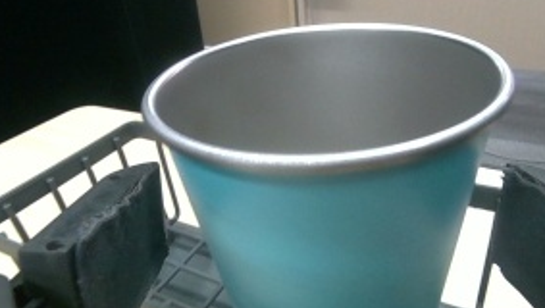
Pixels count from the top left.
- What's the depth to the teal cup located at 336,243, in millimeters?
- 82mm.
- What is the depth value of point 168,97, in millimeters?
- 117mm.
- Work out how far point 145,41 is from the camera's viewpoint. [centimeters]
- 118.8cm.
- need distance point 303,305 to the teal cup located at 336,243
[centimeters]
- 2.2cm.
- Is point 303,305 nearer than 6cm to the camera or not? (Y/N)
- N.
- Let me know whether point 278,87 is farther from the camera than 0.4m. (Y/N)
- N.
